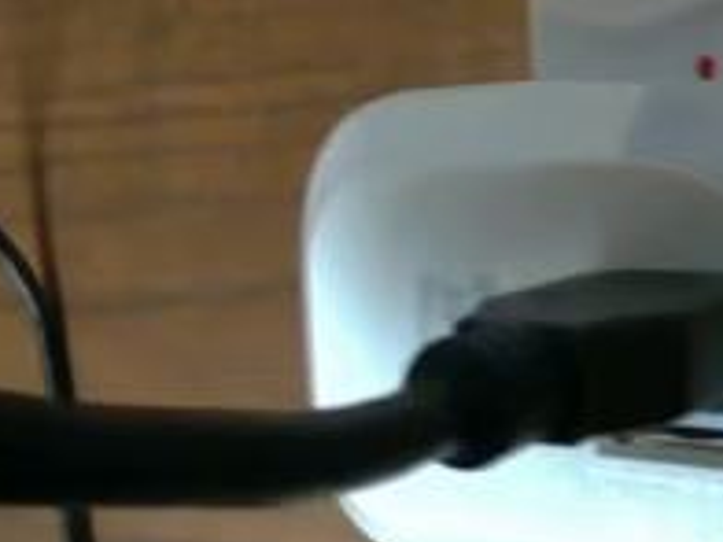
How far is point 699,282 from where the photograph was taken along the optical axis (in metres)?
0.095

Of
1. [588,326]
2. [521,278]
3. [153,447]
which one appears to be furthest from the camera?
[521,278]

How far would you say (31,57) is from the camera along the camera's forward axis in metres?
0.232

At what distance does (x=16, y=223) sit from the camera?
0.789 feet

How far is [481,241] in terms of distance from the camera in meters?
0.113

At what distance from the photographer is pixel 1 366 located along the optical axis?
250 millimetres

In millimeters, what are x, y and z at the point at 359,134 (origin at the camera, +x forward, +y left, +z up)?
(126, 0, 14)

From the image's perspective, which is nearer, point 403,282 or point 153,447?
point 153,447

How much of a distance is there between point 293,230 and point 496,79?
0.044 meters

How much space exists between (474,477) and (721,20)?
55 mm

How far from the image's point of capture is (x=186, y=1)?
20.8 centimetres

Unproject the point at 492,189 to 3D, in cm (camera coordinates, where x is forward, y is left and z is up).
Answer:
(11.2, -1.2, 0.7)

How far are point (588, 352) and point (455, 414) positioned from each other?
1.1 cm

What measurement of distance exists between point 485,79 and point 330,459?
0.124 metres

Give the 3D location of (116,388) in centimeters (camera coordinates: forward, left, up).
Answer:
(23.1, 4.8, -2.3)

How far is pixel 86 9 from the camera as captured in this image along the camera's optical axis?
22.1 cm

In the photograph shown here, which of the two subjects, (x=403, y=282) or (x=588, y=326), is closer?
(x=588, y=326)

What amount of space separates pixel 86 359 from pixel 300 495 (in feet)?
0.594

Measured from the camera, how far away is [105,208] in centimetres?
22.6

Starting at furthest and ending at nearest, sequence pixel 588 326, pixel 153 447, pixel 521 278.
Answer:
1. pixel 521 278
2. pixel 588 326
3. pixel 153 447

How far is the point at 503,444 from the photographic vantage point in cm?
7.4
